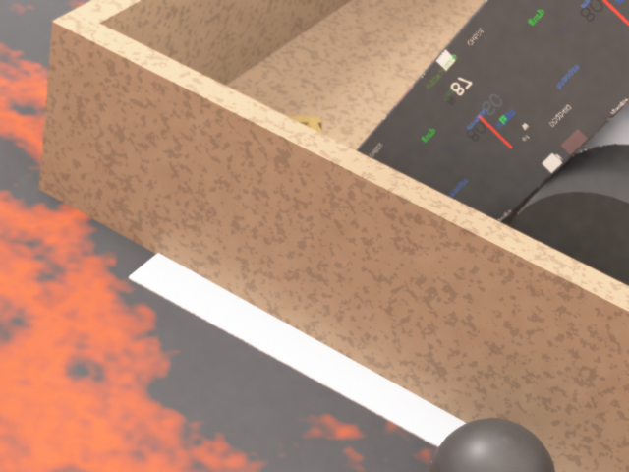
- Is the gap between the camera and pixel (207,458) smaller than 69 cm? (yes/no)
= yes
- Of pixel (384,35) and pixel (175,45), which lies nearer to the camera?
= pixel (175,45)
- Of the two, pixel (349,141) and pixel (367,303), which is closest to the camera?
= pixel (367,303)
